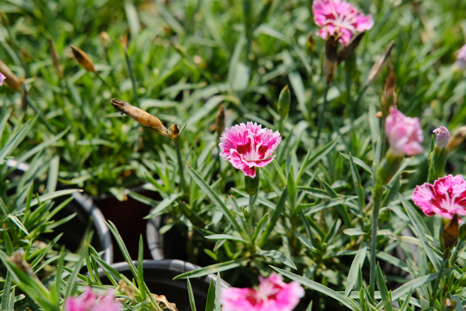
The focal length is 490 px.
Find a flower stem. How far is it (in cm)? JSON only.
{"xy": [321, 115], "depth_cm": 31.3}
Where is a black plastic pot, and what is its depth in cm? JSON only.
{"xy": [78, 220], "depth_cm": 33.5}
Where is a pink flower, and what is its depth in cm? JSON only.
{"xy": [248, 146], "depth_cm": 24.8}
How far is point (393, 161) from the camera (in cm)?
22.0
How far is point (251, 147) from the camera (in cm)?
24.5
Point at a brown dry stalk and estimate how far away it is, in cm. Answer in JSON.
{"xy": [145, 118], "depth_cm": 26.1}
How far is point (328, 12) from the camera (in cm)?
30.4
